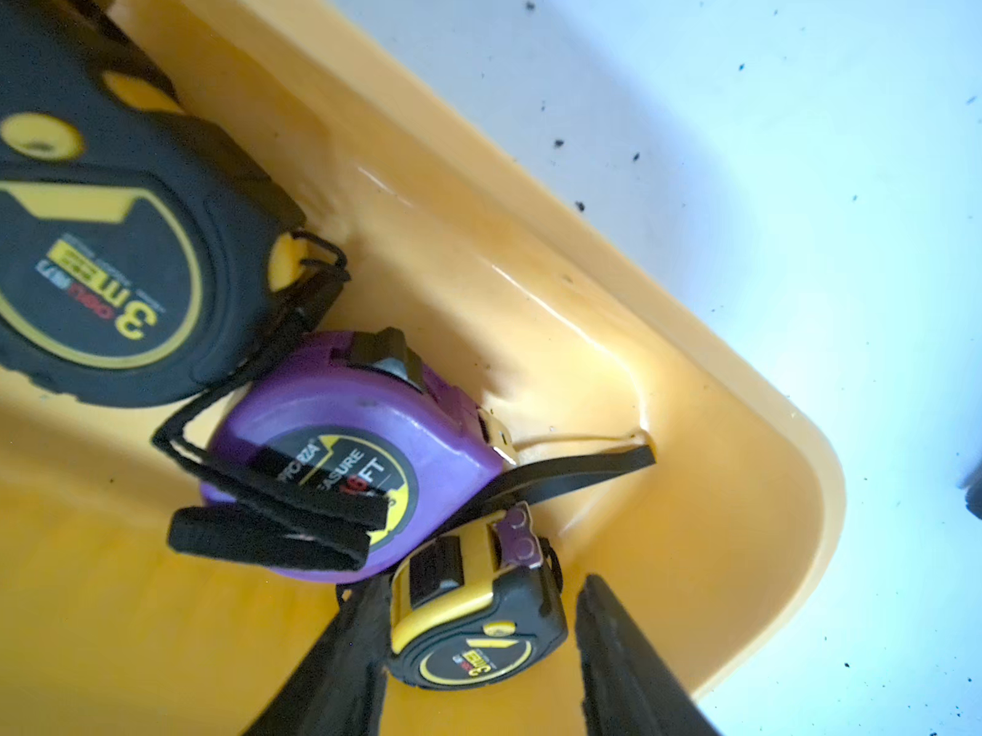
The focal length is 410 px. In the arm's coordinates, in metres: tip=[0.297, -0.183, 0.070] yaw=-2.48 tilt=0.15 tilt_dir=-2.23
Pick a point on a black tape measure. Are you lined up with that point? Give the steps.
Black tape measure: at (120, 252)
Spot straight below the gripper: (472, 508)
Gap right in the picture ≈ -0.068 m
Gap up in the picture ≈ 0.071 m
Picture right, in the arm's axes = (cos(yaw), sin(yaw)) = (cos(-2.48), sin(-2.48)) = (-0.789, -0.614)
Picture up, in the arm's axes = (-sin(yaw), cos(yaw)) = (0.614, -0.789)
Move = gap right × picture right + gap up × picture up = -0.068 × (-0.789, -0.614) + 0.071 × (0.614, -0.789) = (0.097, -0.014) m
Target = tip + move = (0.297, -0.183) + (0.097, -0.014) = (0.394, -0.197) m
Length of the move = √(0.097² + (-0.014)²) = 0.098 m
Lined up (within 0.02 m)? 0.098 ≥ 0.02, so no
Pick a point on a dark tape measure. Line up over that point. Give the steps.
Dark tape measure: at (477, 616)
Spot straight below the gripper: (472, 508)
Gap right in the picture ≈ 0.000 m
Gap up in the picture ≈ -0.036 m
Picture right, in the arm's axes = (cos(yaw), sin(yaw)) = (cos(-2.48), sin(-2.48)) = (-0.789, -0.614)
Picture up, in the arm's axes = (-sin(yaw), cos(yaw)) = (0.614, -0.789)
Move = gap right × picture right + gap up × picture up = 0.000 × (-0.789, -0.614) + (-0.036) × (0.614, -0.789) = (-0.022, 0.028) m
Target = tip + move = (0.297, -0.183) + (-0.022, 0.028) = (0.275, -0.155) m
Length of the move = √((-0.022)² + 0.028²) = 0.036 m
Lined up already (within 0.02 m)? 0.036 ≥ 0.02, so no
